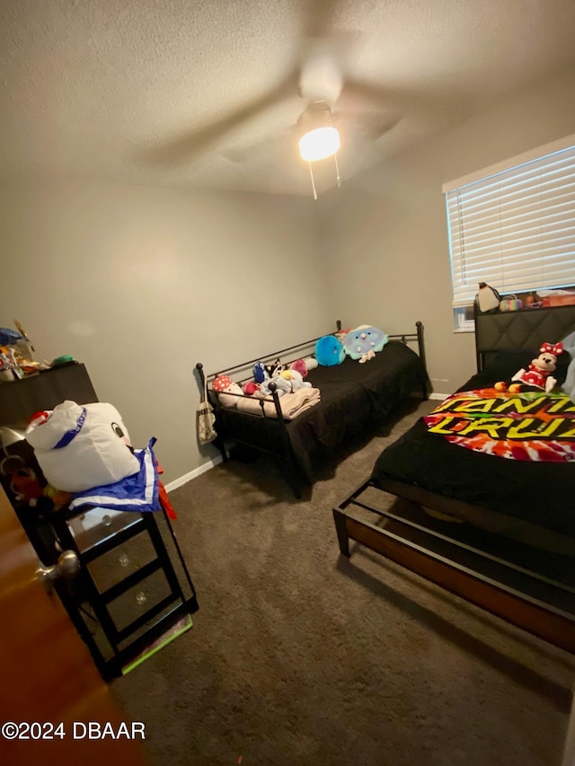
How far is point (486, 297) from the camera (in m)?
2.564
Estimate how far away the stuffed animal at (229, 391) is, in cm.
268.9
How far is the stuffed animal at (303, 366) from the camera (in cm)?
320.7
